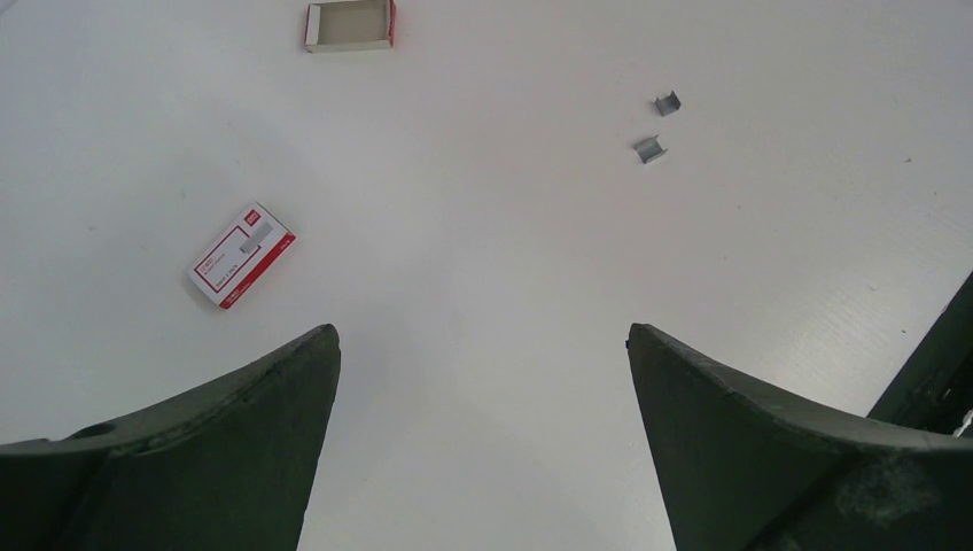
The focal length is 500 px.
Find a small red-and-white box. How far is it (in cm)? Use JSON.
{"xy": [234, 261], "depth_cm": 33.7}
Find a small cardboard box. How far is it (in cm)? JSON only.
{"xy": [349, 25], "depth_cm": 38.3}
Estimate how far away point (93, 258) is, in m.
0.359
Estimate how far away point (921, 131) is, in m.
0.334
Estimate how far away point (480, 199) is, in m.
0.347
